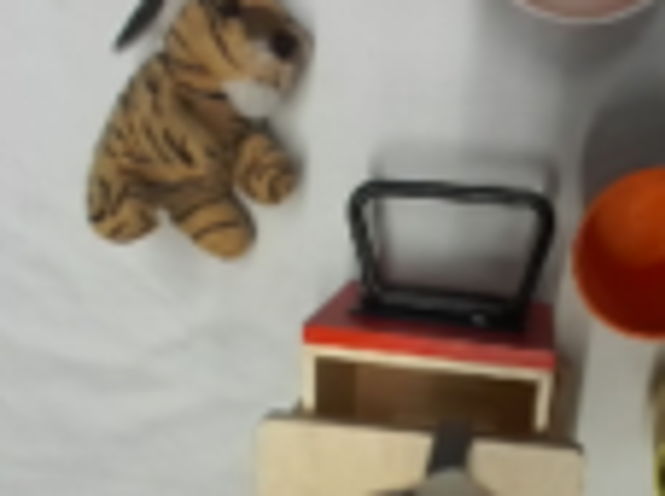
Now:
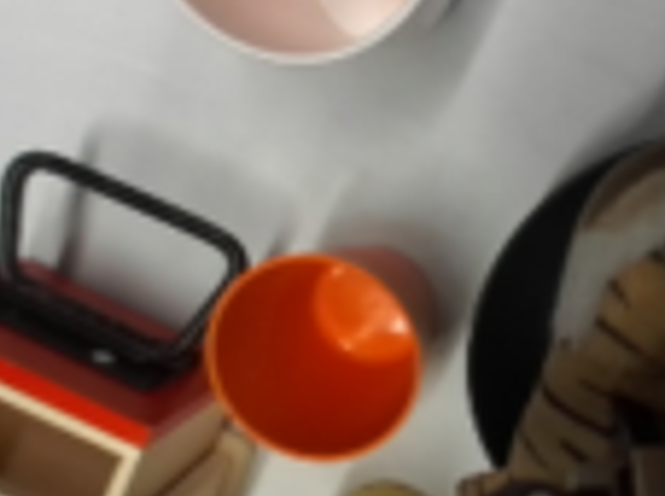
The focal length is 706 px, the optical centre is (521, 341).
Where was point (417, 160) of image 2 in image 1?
[645, 80]
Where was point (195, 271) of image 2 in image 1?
[488, 238]
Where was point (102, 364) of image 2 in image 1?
[480, 325]
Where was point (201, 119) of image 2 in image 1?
[459, 113]
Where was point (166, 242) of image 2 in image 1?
[456, 225]
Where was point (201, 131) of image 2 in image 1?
[461, 123]
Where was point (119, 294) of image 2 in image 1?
[430, 282]
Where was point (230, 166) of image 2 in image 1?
[492, 143]
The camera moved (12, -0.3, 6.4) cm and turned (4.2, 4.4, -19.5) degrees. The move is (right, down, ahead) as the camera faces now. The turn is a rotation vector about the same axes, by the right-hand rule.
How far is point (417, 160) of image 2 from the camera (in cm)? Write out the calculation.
Same point in image 1: (645, 80)
Lens distortion: small
Corrected for the turn = (645, 80) rotated by (-4.2, -4.4, 19.5) degrees = (657, 185)
Disparity in x = 657 - 417 = 240 px
Pixels from centre = 657 - 521 = 136 px
Depth = (focal length · move right - pixels from centre · move ahead) / disparity = (706 · 12 - 136 · 6.4) / 240 = (8472 - 870.4) / 240 = 7601.6 / 240 = 31.7 cm
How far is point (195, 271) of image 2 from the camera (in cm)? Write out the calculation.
Same point in image 1: (488, 238)
Lens distortion: small
Corrected for the turn = (488, 238) rotated by (-4.2, -4.4, 19.5) degrees = (462, 275)
Disparity in x = 462 - 195 = 267 px
Pixels from centre = 462 - 521 = -59 px
Depth = (focal length · move right - pixels from centre · move ahead) / disparity = (706 · 12 - (-59) · 6.4) / 267 = (8472 - (-377.6)) / 267 = 8849.6 / 267 = 33.1 cm
